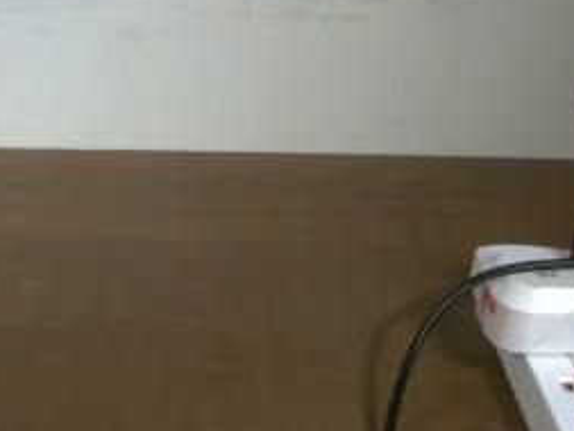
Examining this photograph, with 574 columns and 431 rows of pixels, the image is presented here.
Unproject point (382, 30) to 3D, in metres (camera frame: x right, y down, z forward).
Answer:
(0.071, -0.143, 0.591)

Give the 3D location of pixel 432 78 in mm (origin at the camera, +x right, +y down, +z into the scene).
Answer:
(111, -108, 611)

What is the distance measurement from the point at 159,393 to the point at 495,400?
6.42 inches

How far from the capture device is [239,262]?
0.475m

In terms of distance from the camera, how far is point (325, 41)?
1.945 ft

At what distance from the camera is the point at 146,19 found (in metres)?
0.574

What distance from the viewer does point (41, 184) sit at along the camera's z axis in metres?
0.558

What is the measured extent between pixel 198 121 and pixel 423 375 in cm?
31.3

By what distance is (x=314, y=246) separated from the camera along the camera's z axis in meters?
0.499

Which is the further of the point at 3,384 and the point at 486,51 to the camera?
the point at 486,51

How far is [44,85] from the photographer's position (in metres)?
0.594

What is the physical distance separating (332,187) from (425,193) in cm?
6.9

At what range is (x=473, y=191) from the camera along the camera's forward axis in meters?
0.589

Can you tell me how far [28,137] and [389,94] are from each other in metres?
0.305

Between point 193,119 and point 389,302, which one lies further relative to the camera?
point 193,119

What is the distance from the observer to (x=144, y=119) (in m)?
0.613

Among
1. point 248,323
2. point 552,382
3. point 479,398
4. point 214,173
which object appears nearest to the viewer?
point 552,382

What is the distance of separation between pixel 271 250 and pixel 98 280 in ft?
0.378

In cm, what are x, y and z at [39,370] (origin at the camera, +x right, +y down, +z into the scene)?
(-12.8, 8.1, 36.6)

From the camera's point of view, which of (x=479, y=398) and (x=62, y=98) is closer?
(x=479, y=398)

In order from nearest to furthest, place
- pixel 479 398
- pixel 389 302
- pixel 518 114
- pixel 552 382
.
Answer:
pixel 552 382, pixel 479 398, pixel 389 302, pixel 518 114

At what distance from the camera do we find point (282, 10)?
57.8cm

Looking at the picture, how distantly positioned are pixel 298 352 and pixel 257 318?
0.119 ft
